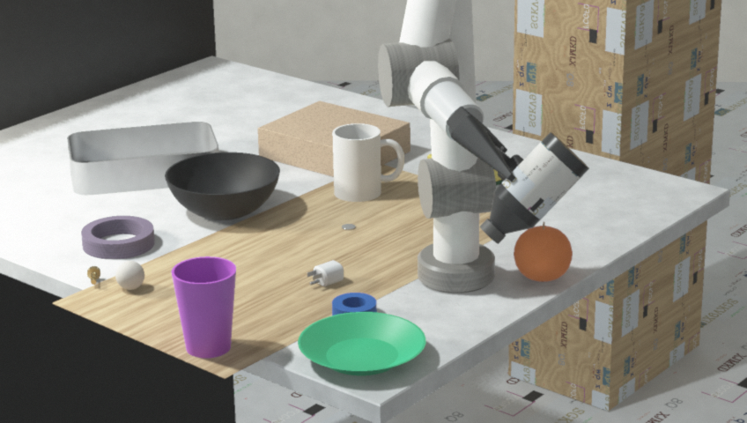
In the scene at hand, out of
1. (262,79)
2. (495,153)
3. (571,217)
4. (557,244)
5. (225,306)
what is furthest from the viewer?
(262,79)

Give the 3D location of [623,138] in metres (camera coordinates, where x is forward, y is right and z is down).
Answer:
(3.685, 0.532, -0.155)

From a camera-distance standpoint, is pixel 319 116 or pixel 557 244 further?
pixel 319 116

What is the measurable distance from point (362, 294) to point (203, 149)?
2.108 ft

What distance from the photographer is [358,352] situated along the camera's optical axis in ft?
7.176

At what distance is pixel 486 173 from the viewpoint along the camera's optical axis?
2311 mm

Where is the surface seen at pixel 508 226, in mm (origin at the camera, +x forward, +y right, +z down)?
(1996, 156, 17)

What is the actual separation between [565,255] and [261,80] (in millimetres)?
1010

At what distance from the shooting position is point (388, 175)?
8.761 ft

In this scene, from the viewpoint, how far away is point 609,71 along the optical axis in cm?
364.0

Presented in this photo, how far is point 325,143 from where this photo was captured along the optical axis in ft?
8.996

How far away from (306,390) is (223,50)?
159.68 inches

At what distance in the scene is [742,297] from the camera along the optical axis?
4.472 meters

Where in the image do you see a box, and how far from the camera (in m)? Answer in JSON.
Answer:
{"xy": [314, 136], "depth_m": 2.772}

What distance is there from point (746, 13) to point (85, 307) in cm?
406.6

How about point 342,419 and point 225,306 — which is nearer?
point 225,306

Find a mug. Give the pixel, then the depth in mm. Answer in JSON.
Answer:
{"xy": [360, 162], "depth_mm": 2626}

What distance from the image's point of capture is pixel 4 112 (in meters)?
2.965

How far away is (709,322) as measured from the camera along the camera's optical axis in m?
4.346
